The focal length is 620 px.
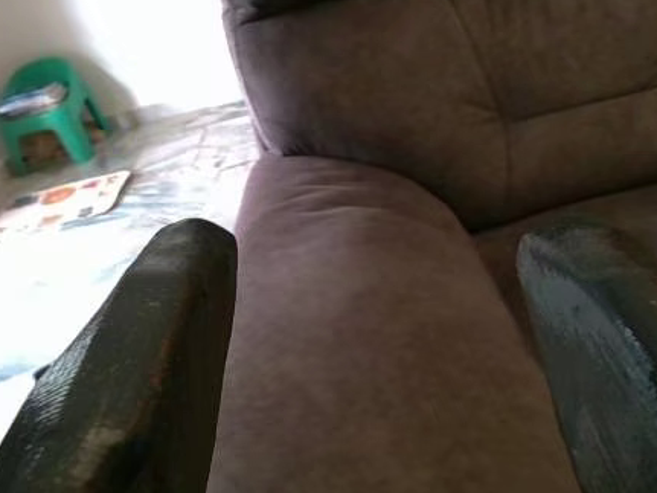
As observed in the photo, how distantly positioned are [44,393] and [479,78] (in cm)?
76.1

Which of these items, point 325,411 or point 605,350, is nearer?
point 605,350

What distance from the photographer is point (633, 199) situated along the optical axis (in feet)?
2.581

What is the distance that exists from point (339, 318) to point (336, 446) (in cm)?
11.9

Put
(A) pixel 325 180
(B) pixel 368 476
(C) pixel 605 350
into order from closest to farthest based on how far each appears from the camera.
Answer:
(C) pixel 605 350 → (B) pixel 368 476 → (A) pixel 325 180

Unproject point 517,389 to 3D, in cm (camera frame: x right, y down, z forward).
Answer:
(13.3, 10.0, 44.1)

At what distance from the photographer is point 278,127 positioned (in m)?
0.795

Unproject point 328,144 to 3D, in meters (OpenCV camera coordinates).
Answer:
(-0.001, -0.131, 0.776)

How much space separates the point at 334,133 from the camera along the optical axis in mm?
769

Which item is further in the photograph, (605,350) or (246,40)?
(246,40)

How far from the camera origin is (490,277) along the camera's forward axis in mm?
692

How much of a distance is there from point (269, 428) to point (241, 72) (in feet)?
1.767

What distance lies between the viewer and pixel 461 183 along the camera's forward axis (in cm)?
78.1

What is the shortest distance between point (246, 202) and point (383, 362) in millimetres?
387

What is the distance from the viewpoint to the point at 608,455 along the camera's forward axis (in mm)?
73

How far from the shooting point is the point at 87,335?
2.66 inches

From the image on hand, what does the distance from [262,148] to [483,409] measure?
0.558 metres

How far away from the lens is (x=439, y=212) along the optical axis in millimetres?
740

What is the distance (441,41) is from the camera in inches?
29.44

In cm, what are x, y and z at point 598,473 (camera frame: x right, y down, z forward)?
(3.3, 2.7, 7.7)

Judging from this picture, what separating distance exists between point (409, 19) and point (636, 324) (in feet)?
2.438

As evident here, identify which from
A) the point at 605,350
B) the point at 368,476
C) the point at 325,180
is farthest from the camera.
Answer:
the point at 325,180

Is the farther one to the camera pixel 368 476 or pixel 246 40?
pixel 246 40
